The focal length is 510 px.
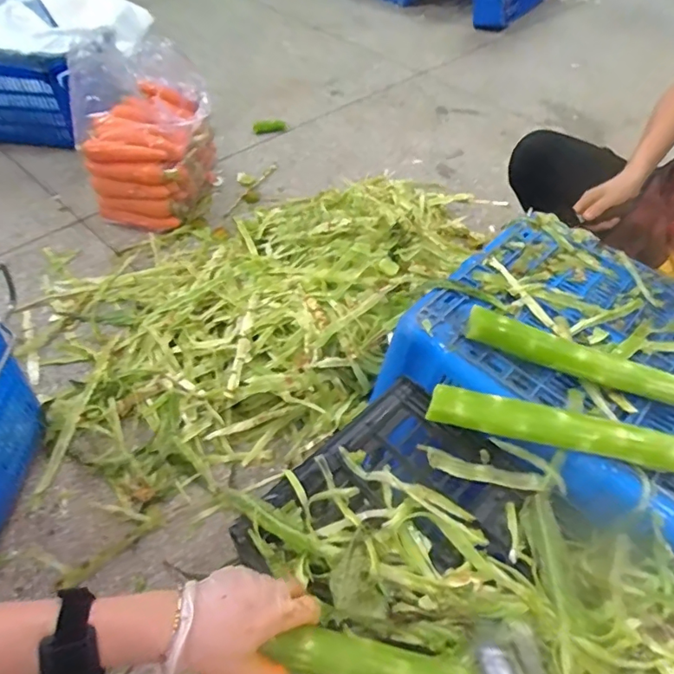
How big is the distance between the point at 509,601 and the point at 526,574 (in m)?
0.039

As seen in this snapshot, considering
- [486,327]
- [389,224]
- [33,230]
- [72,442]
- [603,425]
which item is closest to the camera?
[603,425]

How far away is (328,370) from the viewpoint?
0.949 metres

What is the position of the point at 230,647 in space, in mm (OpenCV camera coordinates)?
(-82, 239, 389)

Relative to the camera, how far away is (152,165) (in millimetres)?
1175

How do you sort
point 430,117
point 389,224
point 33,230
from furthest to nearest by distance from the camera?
point 430,117 → point 33,230 → point 389,224

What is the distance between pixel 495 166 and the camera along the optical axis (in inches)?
59.85

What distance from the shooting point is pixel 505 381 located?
24.96 inches

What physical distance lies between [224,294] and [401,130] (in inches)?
35.69

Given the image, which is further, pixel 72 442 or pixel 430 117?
pixel 430 117

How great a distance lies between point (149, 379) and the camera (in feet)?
3.127

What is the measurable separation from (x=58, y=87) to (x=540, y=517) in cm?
140.4

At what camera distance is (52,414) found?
3.087 feet

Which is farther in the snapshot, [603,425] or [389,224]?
[389,224]

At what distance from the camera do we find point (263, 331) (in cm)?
98.5

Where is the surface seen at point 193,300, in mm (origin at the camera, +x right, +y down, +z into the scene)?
(-309, -79, 1092)

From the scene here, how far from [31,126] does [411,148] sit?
1.100 m

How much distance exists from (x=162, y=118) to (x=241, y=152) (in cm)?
36.5

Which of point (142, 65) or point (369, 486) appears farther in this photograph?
point (142, 65)

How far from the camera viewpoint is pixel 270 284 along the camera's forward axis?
1.100 metres

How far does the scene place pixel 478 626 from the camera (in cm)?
47.6

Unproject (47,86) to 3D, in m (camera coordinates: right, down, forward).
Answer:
(-0.715, -0.619, 1.250)

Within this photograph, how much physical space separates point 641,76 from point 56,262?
2236mm
